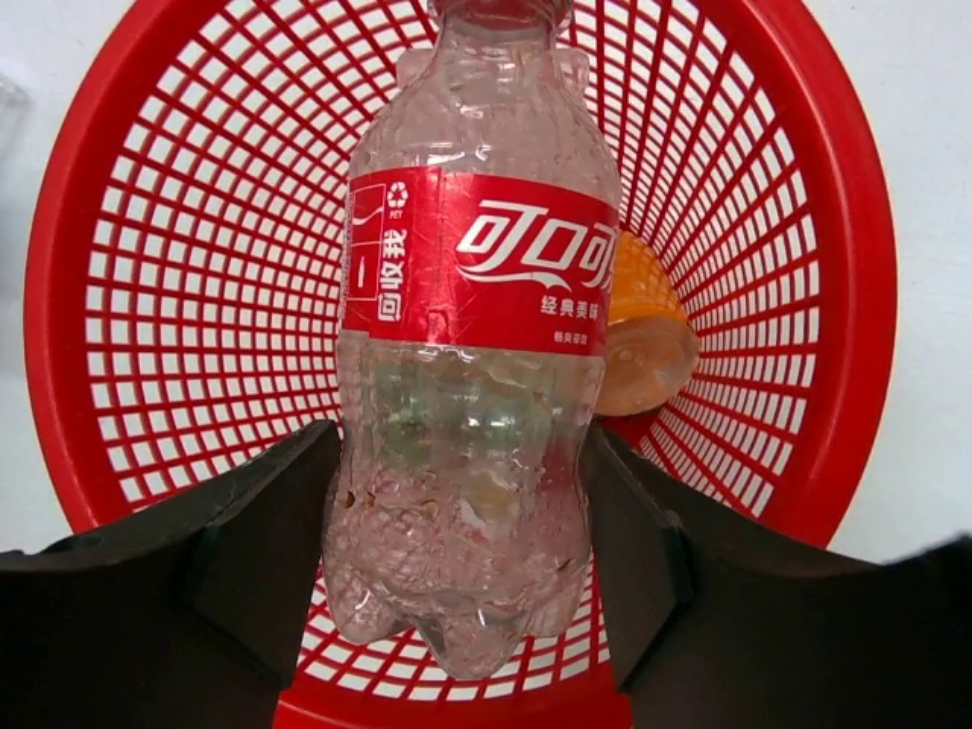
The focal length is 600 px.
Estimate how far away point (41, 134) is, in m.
0.485
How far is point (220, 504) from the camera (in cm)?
9.2
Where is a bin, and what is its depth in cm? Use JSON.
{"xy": [199, 306], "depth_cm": 25.0}
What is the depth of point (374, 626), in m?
0.121
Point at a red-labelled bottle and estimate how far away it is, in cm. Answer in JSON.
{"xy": [471, 289], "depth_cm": 11.2}
